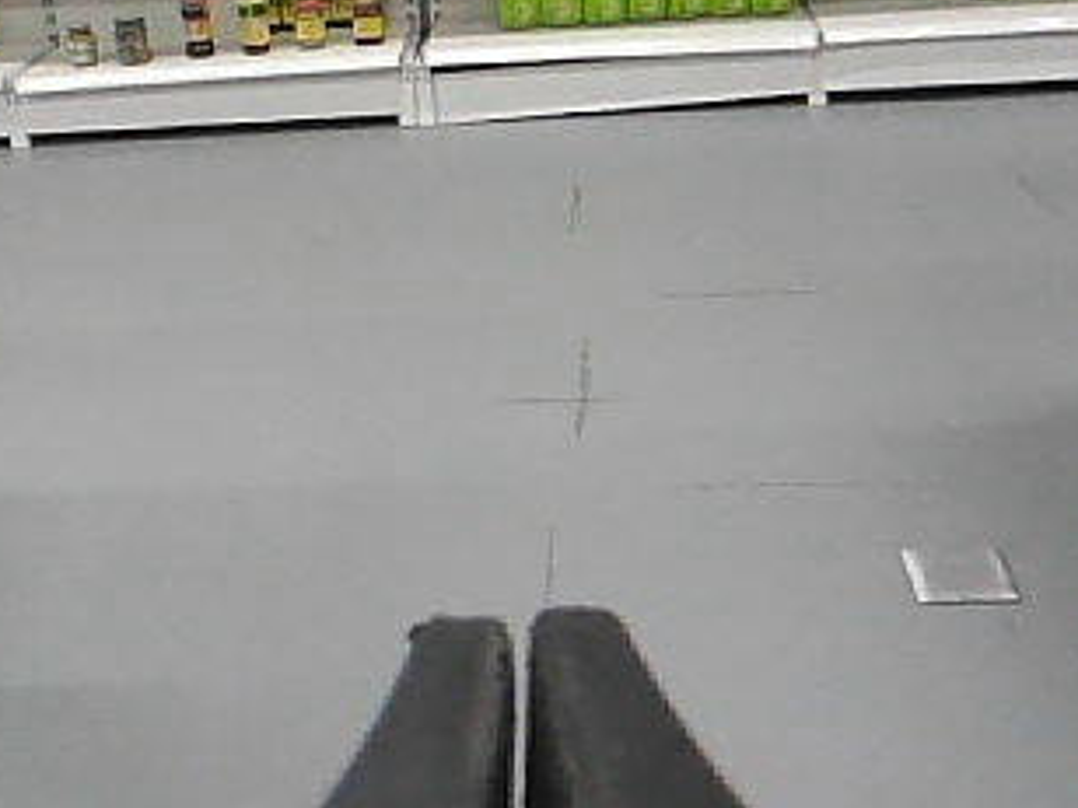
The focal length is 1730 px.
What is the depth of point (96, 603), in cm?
204.4
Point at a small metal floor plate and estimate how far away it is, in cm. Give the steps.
Location: (946, 575)
Edges: (908, 575), (1009, 575)
Span in pixels = 1009 − 908 = 101 px
Actual span ≈ 11.3 cm
Distance = focal length × actual span / span in pixels = 1730 × 11.3 / 101 = 193.6 cm
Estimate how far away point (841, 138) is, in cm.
365.0
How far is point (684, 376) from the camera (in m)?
2.558
